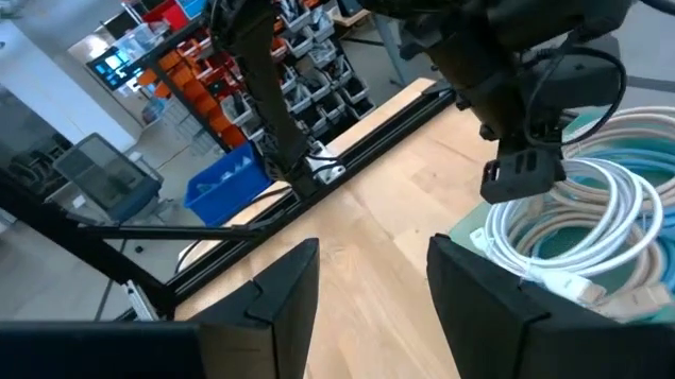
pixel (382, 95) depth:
289.6cm
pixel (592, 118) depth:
47.6cm
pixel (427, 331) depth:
39.3cm
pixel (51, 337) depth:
3.5cm
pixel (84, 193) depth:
293.2cm
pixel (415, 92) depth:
81.1cm
